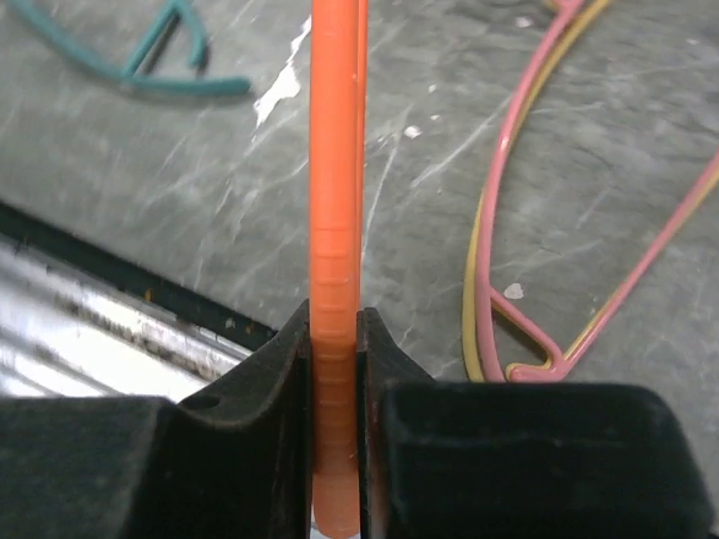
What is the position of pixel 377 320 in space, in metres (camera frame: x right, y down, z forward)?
(0.005, 0.014, 0.130)

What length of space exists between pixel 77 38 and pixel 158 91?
0.214 feet

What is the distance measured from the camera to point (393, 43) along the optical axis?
0.28 metres

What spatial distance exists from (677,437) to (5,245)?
1.114 feet

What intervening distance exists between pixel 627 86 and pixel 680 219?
8.2 centimetres

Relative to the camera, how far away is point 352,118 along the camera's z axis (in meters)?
0.11

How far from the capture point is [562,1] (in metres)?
0.26

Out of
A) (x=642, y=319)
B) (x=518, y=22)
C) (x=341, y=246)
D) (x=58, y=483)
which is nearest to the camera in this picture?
(x=58, y=483)

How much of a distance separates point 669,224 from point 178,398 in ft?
0.94

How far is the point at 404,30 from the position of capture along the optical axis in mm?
282

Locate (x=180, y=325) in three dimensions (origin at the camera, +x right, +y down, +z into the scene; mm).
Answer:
(-101, 31, 271)

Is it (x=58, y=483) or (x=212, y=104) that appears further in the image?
(x=212, y=104)

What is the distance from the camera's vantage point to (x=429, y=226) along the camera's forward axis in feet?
0.88

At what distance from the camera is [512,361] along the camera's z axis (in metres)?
0.26

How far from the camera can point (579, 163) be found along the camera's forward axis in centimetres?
26.8

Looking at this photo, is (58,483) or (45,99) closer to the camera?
(58,483)

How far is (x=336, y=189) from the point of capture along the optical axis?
10.6 cm

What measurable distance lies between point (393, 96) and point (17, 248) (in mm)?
238

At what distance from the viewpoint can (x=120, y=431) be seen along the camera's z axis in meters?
0.03

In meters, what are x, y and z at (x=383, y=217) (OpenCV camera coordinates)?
(0.014, -0.029, 0.271)

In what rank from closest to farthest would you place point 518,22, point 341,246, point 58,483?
1. point 58,483
2. point 341,246
3. point 518,22

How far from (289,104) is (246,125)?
0.092ft

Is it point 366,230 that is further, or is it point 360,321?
point 366,230
